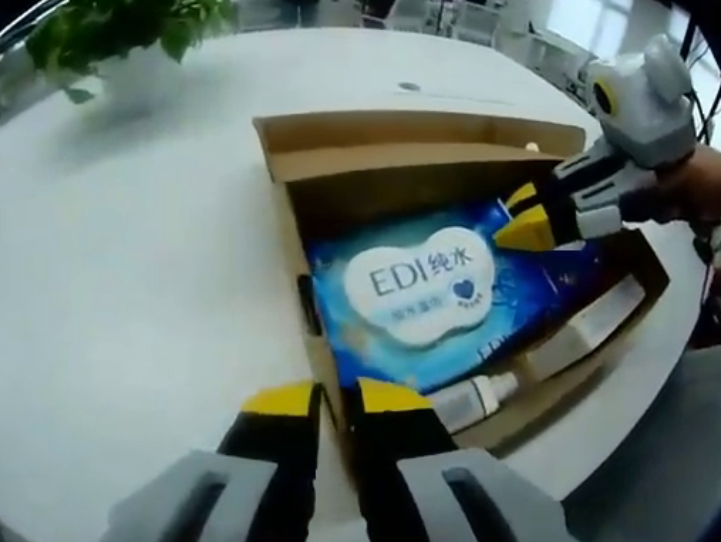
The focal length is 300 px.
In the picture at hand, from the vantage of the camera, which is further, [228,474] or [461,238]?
[461,238]

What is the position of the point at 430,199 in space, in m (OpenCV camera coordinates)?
(0.050, -0.050, 0.208)

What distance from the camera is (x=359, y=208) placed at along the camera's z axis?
0.633 feet

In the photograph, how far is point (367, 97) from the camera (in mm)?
423

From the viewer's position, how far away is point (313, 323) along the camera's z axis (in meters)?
0.13

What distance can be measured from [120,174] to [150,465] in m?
0.33

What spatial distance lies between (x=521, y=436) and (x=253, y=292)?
0.23 meters

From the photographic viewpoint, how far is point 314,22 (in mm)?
2035

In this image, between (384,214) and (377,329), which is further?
(384,214)

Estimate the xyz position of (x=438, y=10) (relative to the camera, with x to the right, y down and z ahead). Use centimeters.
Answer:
(103.7, -309.8, 253.2)

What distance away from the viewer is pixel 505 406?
0.534 feet

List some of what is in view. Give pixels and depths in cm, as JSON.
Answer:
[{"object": "large round white table", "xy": [87, 279], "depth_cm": 19.5}, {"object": "shoe box", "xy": [421, 144], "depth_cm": 32.3}]

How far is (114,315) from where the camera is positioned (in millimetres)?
185

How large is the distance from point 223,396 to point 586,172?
30.2 centimetres

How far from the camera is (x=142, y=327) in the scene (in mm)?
185

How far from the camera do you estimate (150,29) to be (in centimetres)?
22.2

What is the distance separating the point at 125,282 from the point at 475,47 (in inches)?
50.05

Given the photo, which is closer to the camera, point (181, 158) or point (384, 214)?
point (384, 214)
